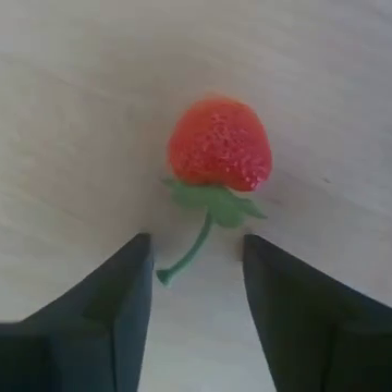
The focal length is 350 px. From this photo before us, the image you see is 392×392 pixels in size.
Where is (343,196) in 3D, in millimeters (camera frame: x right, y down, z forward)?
(43, 0, 107)

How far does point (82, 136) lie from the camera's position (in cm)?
9.7

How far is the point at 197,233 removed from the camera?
0.352 ft

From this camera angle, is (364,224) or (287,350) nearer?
(287,350)

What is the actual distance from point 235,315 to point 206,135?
0.061 meters

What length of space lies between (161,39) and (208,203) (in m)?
0.047

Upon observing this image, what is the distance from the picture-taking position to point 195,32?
0.092 m

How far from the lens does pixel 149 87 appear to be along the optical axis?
0.095m

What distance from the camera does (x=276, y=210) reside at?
107mm

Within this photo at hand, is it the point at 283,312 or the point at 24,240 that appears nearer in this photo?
the point at 283,312

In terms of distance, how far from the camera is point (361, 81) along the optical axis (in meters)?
0.098

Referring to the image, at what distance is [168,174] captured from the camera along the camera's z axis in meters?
0.102

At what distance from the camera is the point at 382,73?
9.8 centimetres

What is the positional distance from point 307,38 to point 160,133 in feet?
0.152

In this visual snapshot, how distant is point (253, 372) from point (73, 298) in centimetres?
8.5

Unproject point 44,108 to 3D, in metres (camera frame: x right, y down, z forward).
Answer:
(-0.042, -0.024, 0.094)
